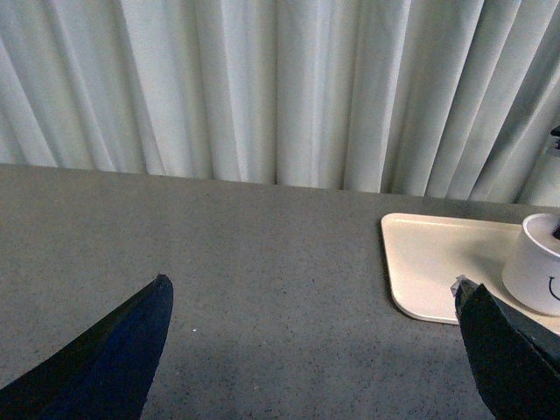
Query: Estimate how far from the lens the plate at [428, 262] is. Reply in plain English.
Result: Maybe 0.493 m.
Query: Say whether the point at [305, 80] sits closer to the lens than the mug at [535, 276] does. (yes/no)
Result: no
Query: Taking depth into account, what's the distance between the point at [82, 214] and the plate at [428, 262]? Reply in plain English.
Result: roughly 0.558 m
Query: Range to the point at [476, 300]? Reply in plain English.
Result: I'd estimate 0.089 m.
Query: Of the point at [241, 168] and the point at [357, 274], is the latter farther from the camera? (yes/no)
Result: no
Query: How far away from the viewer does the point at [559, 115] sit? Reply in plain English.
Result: The camera is 0.556 m from the point at [559, 115].
